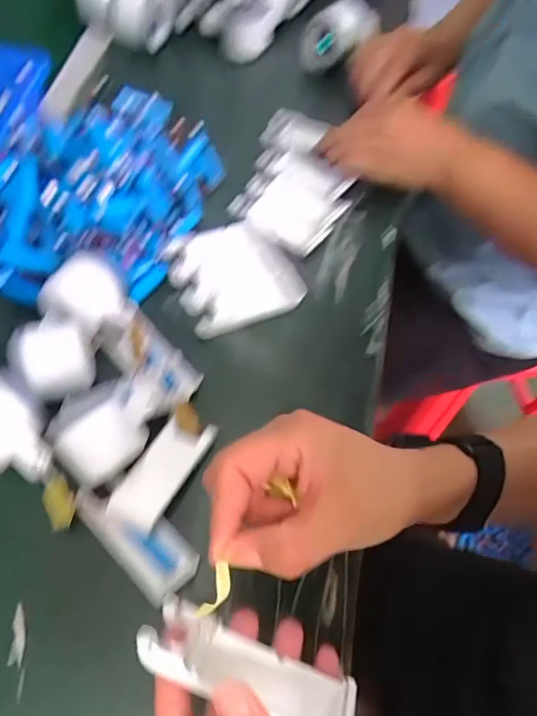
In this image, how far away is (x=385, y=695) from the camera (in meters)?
0.341

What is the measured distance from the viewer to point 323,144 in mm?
611

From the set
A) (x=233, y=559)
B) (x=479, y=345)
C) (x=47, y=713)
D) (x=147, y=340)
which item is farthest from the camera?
(x=479, y=345)

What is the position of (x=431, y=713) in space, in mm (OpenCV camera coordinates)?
(121, 264, 333)

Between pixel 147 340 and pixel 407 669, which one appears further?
pixel 147 340

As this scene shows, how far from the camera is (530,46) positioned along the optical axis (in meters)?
0.637

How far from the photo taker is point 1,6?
3.948 feet

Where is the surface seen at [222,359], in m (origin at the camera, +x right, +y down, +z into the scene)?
(-0.045, 0.007, 0.467)

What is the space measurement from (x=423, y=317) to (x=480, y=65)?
0.282 m

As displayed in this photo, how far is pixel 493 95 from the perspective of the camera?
0.693 meters

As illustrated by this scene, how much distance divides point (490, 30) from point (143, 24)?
1.429ft

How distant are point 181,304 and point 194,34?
49.4 cm

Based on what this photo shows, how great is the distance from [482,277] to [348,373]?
332 mm

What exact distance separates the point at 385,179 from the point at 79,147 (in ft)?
1.015

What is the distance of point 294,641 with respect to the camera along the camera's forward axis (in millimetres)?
236

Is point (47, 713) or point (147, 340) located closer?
point (47, 713)

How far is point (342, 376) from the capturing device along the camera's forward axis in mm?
471

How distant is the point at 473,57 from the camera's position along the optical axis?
0.662 meters

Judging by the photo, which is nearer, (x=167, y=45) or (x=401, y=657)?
(x=401, y=657)

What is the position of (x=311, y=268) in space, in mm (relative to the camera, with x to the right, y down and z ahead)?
(40, -81, 527)

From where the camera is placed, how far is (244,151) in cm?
77.6

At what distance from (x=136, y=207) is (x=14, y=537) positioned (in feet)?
1.062

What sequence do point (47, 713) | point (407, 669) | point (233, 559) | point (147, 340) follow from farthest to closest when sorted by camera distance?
point (147, 340), point (407, 669), point (47, 713), point (233, 559)
